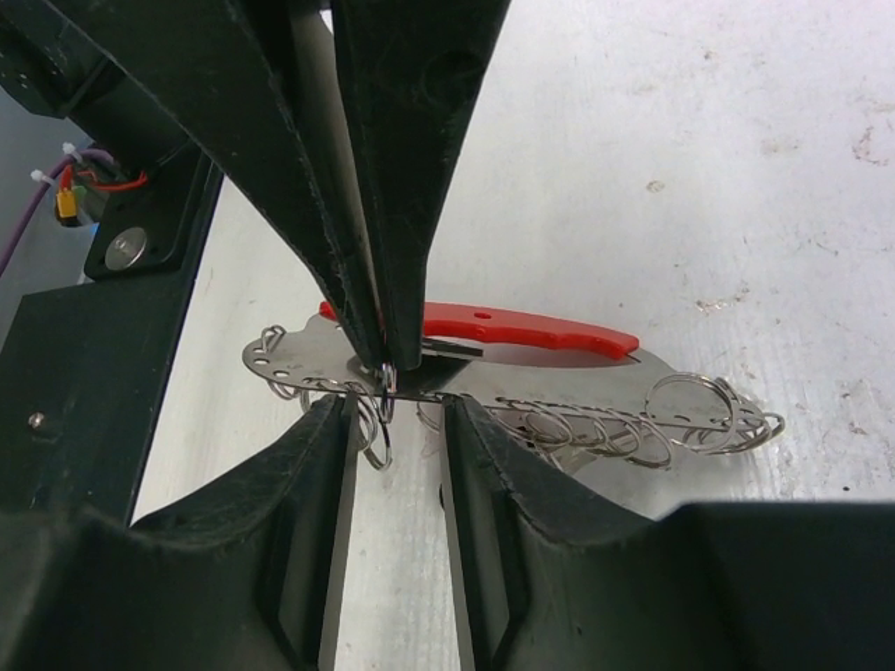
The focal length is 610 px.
The lateral correction needed for the red grip seen at (x=498, y=327) is to the right.
In the gripper's forward direction, the gap from the tips to the red grip seen at (x=498, y=327) measures 3.9 cm.
